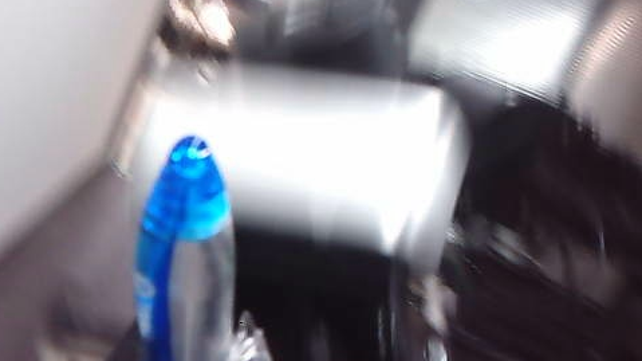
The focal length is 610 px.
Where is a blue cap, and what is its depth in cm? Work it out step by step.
Position in the image: (188, 207)
Edges: (159, 177), (230, 213)
Size in pixels = sqrt((230 - 159)^2 + (213 - 177)^2) = 80 px
Physical size: about 1.0 cm
Depth = focal length * physical size / size in pixels = 610 * 1.0 / 80 = 7.6 cm
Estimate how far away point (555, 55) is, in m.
2.710
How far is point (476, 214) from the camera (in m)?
0.276
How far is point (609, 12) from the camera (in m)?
2.673
